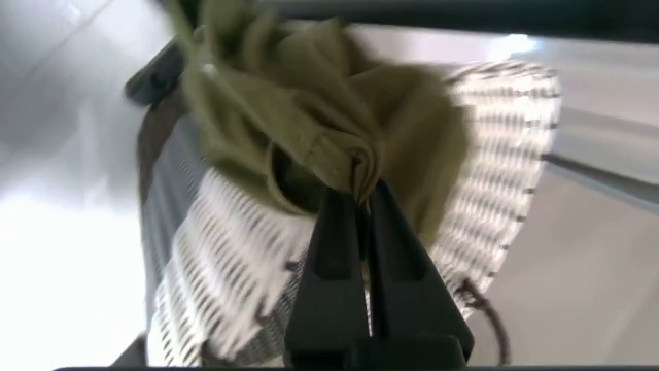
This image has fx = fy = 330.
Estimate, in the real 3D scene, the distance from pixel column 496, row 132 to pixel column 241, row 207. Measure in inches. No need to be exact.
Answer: About 13 inches apart.
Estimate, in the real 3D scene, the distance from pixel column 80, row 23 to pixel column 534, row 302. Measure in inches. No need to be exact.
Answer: About 45 inches apart.
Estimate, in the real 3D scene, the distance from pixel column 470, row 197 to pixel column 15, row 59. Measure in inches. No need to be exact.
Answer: About 24 inches apart.
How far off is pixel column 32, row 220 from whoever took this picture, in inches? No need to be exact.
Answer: 20 inches, roughly.
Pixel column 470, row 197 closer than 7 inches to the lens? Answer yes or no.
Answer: No.
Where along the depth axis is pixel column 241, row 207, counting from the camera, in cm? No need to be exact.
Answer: Approximately 23 centimeters.
